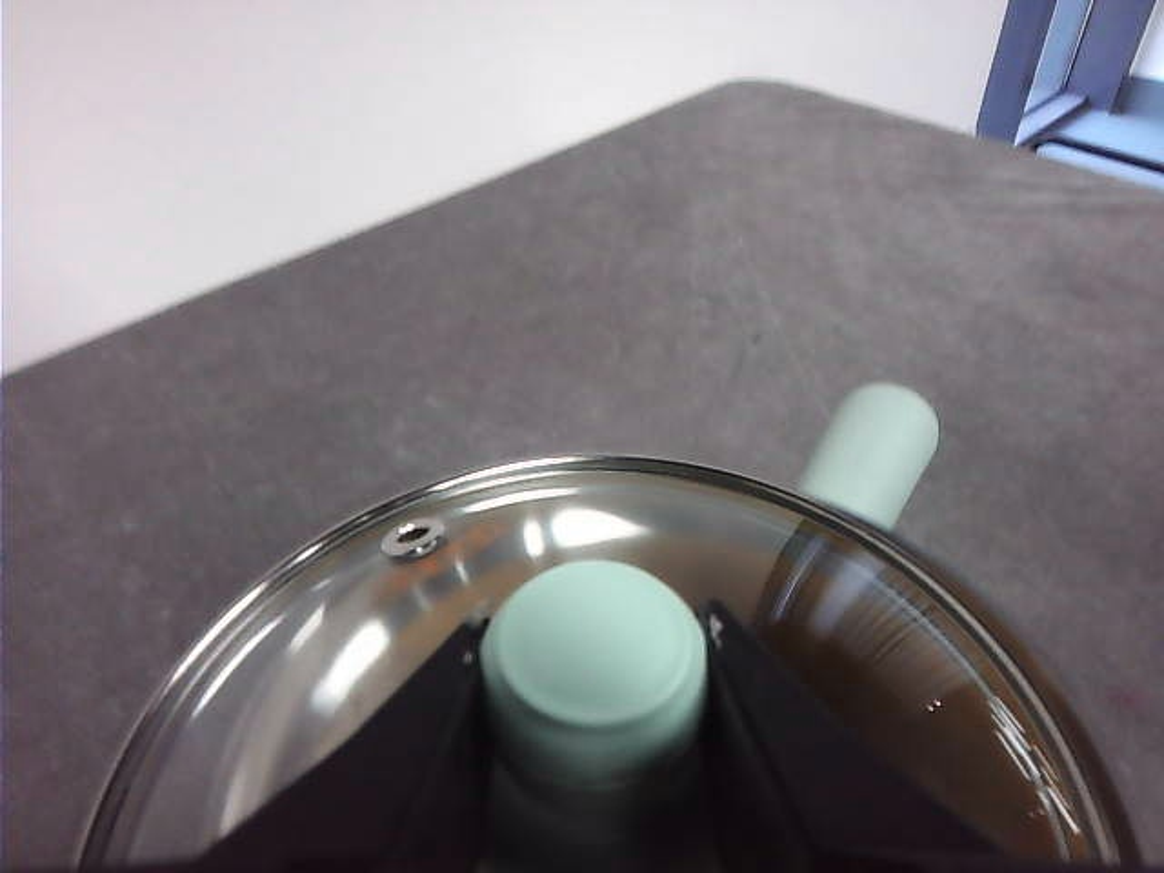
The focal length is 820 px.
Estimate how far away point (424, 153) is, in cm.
61.2
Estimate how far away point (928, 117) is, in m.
1.181
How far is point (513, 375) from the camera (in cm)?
46.9
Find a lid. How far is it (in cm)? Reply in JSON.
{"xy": [337, 626], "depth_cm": 16.4}
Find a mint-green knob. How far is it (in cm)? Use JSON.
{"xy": [592, 653], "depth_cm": 10.6}
